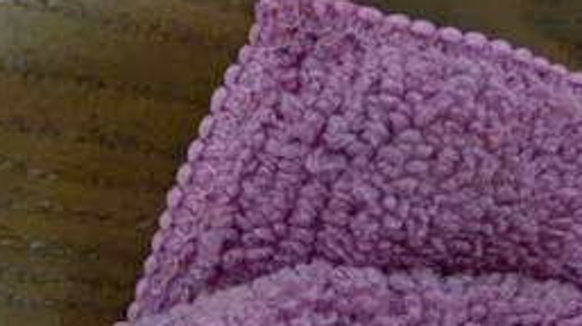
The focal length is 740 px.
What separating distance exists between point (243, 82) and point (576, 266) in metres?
0.049

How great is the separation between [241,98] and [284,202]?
0.012 metres

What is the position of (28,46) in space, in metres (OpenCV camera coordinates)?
(-0.024, -0.011, 0.075)

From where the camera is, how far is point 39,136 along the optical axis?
77 millimetres

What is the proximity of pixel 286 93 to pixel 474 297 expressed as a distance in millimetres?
31

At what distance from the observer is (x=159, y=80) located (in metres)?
0.078

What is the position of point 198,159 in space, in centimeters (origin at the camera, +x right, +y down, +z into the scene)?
(-0.9, 0.0, 8.0)

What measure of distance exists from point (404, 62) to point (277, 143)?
1.6 cm

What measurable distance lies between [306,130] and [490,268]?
0.030m

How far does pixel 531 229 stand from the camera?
88 mm

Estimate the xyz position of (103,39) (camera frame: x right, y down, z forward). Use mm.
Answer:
(-18, -12, 76)

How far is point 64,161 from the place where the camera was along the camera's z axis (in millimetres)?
79

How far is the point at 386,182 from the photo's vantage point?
83 millimetres

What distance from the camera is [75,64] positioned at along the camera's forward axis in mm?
76

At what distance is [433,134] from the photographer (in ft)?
0.270

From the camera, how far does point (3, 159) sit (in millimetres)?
78

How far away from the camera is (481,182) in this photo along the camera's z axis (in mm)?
85
